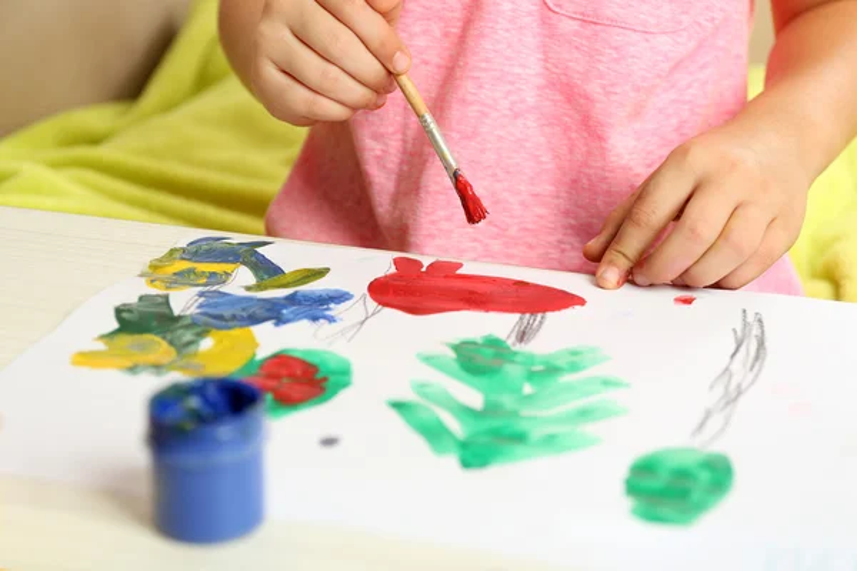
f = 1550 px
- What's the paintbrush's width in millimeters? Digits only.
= 6
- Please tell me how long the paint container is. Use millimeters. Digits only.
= 49
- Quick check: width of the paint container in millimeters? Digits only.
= 33
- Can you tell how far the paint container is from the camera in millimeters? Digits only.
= 455
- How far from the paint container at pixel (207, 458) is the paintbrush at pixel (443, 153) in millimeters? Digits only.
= 251
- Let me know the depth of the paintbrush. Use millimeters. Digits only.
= 670
